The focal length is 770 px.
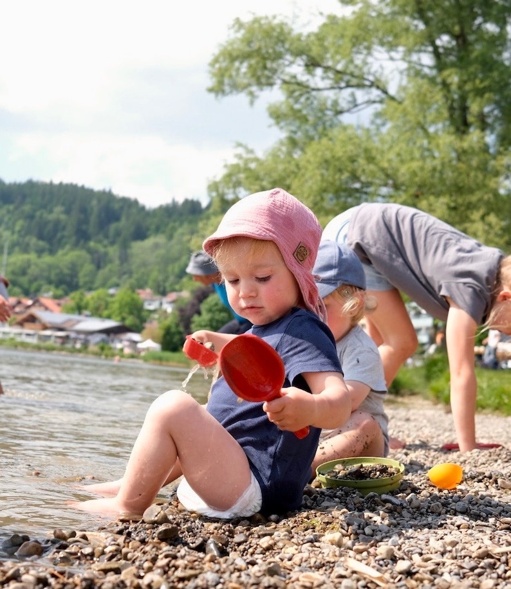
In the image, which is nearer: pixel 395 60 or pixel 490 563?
pixel 490 563

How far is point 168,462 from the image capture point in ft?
8.06

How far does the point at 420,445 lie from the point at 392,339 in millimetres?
748

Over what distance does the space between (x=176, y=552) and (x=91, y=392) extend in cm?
782

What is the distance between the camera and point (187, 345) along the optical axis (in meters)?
2.88

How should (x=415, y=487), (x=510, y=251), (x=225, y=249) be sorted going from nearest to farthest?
(x=225, y=249) < (x=415, y=487) < (x=510, y=251)

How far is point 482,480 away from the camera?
331 cm

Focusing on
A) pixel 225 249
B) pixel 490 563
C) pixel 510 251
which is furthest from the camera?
pixel 510 251

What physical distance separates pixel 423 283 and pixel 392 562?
277 cm

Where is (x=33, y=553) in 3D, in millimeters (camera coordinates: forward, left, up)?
(2113, 609, -709)

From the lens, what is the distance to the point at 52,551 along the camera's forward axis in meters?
2.12

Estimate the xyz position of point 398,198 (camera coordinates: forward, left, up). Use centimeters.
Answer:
(1702, -314, 212)

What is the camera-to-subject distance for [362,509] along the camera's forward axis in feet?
8.82

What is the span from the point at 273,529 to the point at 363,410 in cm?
131

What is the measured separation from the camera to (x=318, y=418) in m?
2.23

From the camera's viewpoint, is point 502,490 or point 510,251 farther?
point 510,251

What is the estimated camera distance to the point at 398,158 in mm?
17188

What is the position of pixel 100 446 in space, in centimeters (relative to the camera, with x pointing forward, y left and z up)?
(438, 88, -86)

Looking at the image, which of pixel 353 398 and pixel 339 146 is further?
pixel 339 146

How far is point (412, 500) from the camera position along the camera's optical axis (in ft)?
9.09

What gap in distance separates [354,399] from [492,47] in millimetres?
16350

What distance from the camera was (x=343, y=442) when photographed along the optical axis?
11.3 feet

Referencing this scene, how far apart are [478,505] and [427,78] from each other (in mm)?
16863
